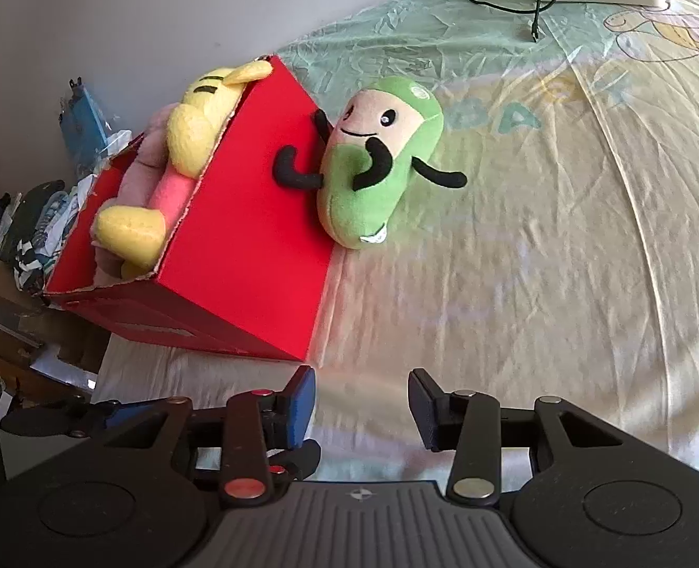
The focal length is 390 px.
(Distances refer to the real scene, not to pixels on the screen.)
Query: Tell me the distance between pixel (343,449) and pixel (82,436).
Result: 15.3cm
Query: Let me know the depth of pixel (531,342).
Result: 19.8cm
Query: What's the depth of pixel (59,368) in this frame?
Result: 214.7cm
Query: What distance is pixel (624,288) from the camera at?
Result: 17.9cm
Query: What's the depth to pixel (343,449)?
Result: 23.0cm
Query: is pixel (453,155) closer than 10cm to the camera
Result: No
